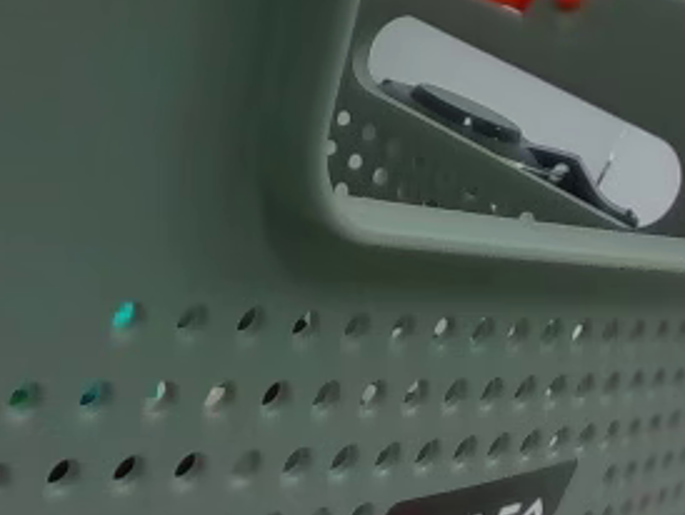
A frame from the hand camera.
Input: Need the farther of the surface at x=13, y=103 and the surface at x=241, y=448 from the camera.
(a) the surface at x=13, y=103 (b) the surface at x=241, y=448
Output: b
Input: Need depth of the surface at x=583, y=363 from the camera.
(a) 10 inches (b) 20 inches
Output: a
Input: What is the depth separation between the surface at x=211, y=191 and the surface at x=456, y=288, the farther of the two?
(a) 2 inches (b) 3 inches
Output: a
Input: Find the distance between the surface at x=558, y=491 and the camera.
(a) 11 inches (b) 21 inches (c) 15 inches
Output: a
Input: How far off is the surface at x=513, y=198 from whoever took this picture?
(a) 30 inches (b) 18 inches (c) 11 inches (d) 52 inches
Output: b
